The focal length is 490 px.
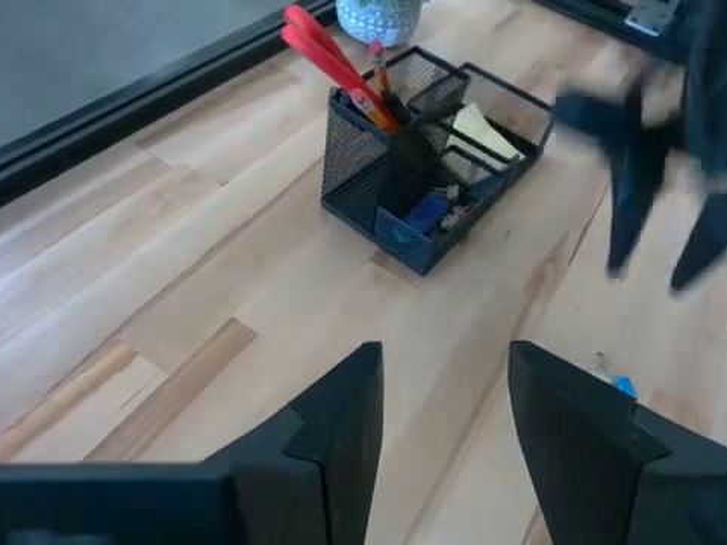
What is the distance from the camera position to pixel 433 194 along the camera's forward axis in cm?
38.0

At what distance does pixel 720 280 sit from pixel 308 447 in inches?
15.45

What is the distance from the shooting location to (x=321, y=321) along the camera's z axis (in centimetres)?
32.0

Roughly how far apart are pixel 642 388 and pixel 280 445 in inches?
11.94

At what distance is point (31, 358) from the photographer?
30.2 centimetres

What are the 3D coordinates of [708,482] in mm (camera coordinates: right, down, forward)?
(33, 20, 44)

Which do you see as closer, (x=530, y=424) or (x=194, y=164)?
(x=530, y=424)

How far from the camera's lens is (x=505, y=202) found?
1.265ft

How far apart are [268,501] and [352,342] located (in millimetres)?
272

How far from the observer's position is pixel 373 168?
343 millimetres

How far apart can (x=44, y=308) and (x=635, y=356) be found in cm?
38.0

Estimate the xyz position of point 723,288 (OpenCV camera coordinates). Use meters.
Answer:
(0.266, 0.012, 0.340)

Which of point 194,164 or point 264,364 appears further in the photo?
point 194,164

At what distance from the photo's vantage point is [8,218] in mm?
361

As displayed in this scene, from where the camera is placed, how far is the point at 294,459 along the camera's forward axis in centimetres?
5.9

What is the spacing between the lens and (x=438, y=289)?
336 millimetres

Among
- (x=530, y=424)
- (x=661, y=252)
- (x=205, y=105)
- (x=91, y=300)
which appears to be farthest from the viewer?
(x=205, y=105)
